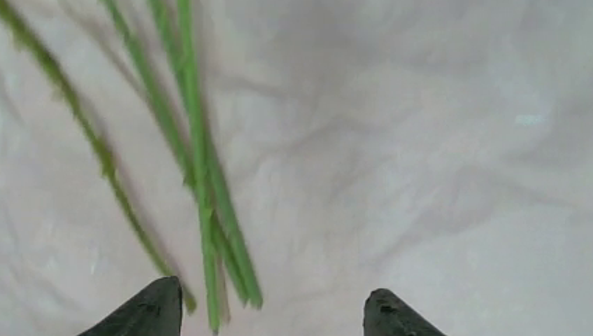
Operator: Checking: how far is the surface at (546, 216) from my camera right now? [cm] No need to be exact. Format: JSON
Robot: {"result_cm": 23}
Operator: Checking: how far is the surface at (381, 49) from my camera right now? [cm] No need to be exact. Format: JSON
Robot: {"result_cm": 23}
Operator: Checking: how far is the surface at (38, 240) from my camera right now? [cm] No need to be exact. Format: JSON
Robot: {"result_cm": 29}
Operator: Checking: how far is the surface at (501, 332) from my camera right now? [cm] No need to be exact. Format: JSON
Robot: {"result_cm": 25}
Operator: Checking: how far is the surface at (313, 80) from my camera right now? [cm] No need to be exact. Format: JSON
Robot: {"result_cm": 24}
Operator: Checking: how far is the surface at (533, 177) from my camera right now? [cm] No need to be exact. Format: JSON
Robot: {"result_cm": 23}
